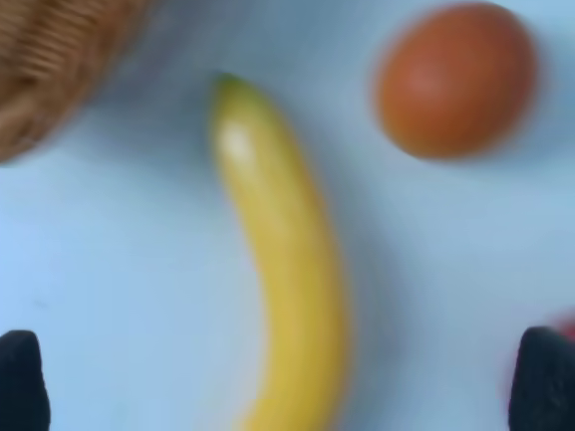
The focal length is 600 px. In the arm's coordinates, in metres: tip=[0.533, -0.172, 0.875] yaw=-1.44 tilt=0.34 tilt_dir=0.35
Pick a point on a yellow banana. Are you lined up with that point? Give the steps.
Yellow banana: at (281, 253)
Going straight down, the gripper lands at: (290, 252)
Gap right in the image ≈ -0.003 m
Gap up in the image ≈ -0.001 m
Image right, in the arm's axes = (cos(yaw), sin(yaw)) = (cos(-1.44), sin(-1.44)) = (0.130, -0.991)
Image up, in the arm's axes = (-sin(yaw), cos(yaw)) = (0.991, 0.130)
Move = gap right × image right + gap up × image up = -0.003 × (0.130, -0.991) + (-0.001) × (0.991, 0.130) = (-0.001, 0.003) m
New position = tip + move = (0.533, -0.172) + (-0.001, 0.003) = (0.532, -0.169) m
Distance to move = √((-0.001)² + 0.003²) = 0.003 m
Lined up (within 0.02 m)? 0.003 < 0.02, so yes
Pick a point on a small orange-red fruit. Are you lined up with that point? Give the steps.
Small orange-red fruit: at (454, 77)
Going straight down, the gripper lands at: (290, 252)
Gap right in the image ≈ 0.061 m
Gap up in the image ≈ 0.067 m
Image right, in the arm's axes = (cos(yaw), sin(yaw)) = (cos(-1.44), sin(-1.44)) = (0.130, -0.991)
Image up, in the arm's axes = (-sin(yaw), cos(yaw)) = (0.991, 0.130)
Move = gap right × image right + gap up × image up = 0.061 × (0.130, -0.991) + 0.067 × (0.991, 0.130) = (0.074, -0.052) m
New position = tip + move = (0.533, -0.172) + (0.074, -0.052) = (0.607, -0.224) m
Distance to move = √(0.074² + (-0.052)²) = 0.090 m
Lined up (within 0.02 m)? 0.090 ≥ 0.02, so no
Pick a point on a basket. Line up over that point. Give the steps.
Basket: at (28, 43)
Going straight down, the gripper lands at: (290, 252)
Gap right in the image ≈ -0.116 m
Gap up in the image ≈ 0.090 m
Image right, in the arm's axes = (cos(yaw), sin(yaw)) = (cos(-1.44), sin(-1.44)) = (0.130, -0.991)
Image up, in the arm's axes = (-sin(yaw), cos(yaw)) = (0.991, 0.130)
Move = gap right × image right + gap up × image up = -0.116 × (0.130, -0.991) + 0.090 × (0.991, 0.130) = (0.074, 0.127) m
New position = tip + move = (0.533, -0.172) + (0.074, 0.127) = (0.607, -0.045) m
Distance to move = √(0.074² + 0.127²) = 0.147 m
Lined up already (within 0.02 m)? 0.147 ≥ 0.02, so no
